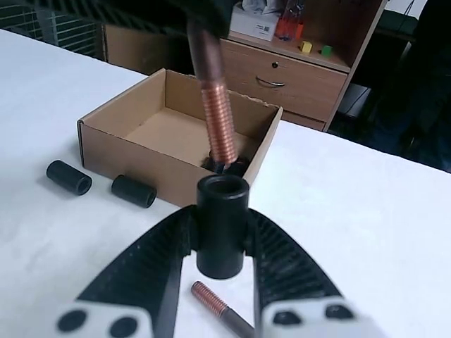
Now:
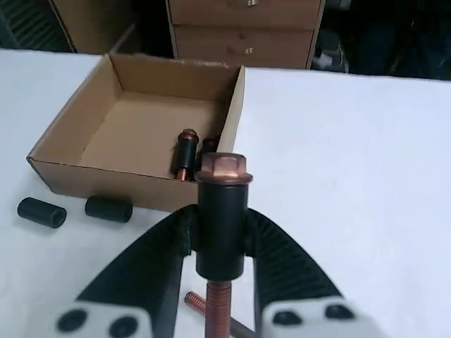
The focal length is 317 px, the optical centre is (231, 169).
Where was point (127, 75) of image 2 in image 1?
[175, 92]
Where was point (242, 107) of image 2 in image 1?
[271, 145]
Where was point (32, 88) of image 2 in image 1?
[82, 82]
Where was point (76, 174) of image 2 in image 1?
[116, 149]
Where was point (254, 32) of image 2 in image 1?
hidden
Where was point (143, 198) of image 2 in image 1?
[169, 189]
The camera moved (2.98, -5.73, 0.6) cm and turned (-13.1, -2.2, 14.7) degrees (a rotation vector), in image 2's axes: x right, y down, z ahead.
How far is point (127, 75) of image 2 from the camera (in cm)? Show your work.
In image 1: (175, 92)
Lens distortion: small
With the camera's turn undone = (175, 92) rotated by (13.1, 2.2, -14.7) degrees = (155, 28)
Shift in y = 28 - 75 = -47 px
Pixels from centre = 28 - 169 = -141 px
Depth = (focal length × move down - pixels from centre × move ahead) / shift = (317 × (-5.73) - (-141) × 0.6) / (-47) = (-1816.41 - (-84.6)) / (-47) = -1731.81 / (-47) = 36.8 cm
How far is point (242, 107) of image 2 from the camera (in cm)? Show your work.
In image 1: (271, 145)
Lens distortion: small
With the camera's turn undone = (271, 145) rotated by (13.1, 2.2, -14.7) degrees = (268, 58)
Shift in y = 58 - 107 = -49 px
Pixels from centre = 58 - 169 = -111 px
Depth = (focal length × move down - pixels from centre × move ahead) / shift = (317 × (-5.73) - (-111) × 0.6) / (-49) = (-1816.41 - (-66.6)) / (-49) = -1749.81 / (-49) = 35.7 cm
